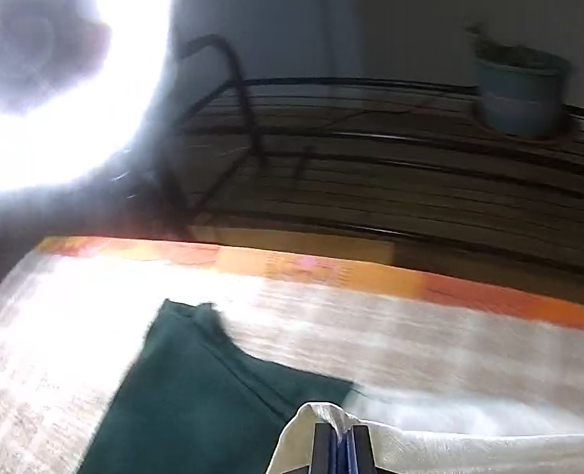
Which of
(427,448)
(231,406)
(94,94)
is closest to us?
(427,448)

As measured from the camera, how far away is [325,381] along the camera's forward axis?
21.3 cm

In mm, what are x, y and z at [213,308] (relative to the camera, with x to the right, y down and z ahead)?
(-53, 47, 276)

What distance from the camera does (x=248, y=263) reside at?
308 millimetres

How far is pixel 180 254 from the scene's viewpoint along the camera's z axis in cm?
33.9

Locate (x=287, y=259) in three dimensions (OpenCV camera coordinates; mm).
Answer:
(-3, 16, 300)

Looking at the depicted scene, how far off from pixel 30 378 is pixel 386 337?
0.879 ft

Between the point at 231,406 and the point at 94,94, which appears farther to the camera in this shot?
the point at 94,94

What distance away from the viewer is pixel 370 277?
26.9 cm

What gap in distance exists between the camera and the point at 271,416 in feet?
0.657

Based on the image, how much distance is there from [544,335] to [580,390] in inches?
1.60

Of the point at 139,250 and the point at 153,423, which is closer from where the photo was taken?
the point at 153,423

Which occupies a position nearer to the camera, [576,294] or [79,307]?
[79,307]

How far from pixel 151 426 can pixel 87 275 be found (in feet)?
0.619

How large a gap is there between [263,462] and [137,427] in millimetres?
81

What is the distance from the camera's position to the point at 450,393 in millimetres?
192

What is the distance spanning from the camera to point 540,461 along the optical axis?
0.130m

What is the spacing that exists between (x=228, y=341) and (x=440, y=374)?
127 millimetres

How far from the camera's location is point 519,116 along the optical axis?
0.507m

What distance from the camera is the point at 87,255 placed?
0.375 metres

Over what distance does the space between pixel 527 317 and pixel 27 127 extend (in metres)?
0.391

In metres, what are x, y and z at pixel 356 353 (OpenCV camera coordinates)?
(0.036, 0.065, 0.227)

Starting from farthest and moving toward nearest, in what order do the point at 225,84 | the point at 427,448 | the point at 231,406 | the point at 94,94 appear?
the point at 225,84 > the point at 94,94 > the point at 231,406 > the point at 427,448
